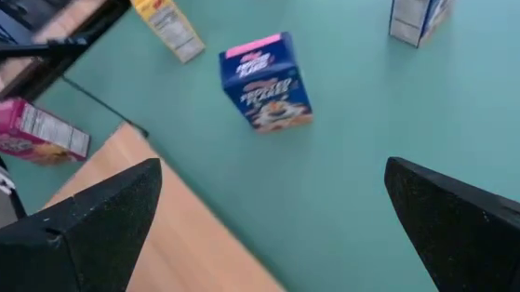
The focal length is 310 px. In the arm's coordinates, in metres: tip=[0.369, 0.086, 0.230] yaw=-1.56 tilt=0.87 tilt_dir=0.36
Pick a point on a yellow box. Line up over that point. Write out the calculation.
Yellow box: at (157, 9)
Where the gripper would land: (351, 237)
Error right in the image: about -0.197 m
Error up in the image: about 0.275 m
Image right, in the arm's axes = (cos(yaw), sin(yaw)) = (cos(-1.56), sin(-1.56)) = (0.011, -1.000)
Image up, in the arm's axes = (-sin(yaw), cos(yaw)) = (1.000, 0.011)
Move = error right * image right + error up * image up = -0.197 * (0.011, -1.000) + 0.275 * (1.000, 0.011) = (0.273, 0.200) m
Target = tip + move = (0.369, 0.086) + (0.273, 0.200) = (0.642, 0.286) m
Distance to move = sqrt(0.273^2 + 0.200^2) = 0.338 m
Lined up before moving (within 0.02 m)? 0.338 >= 0.02, so no
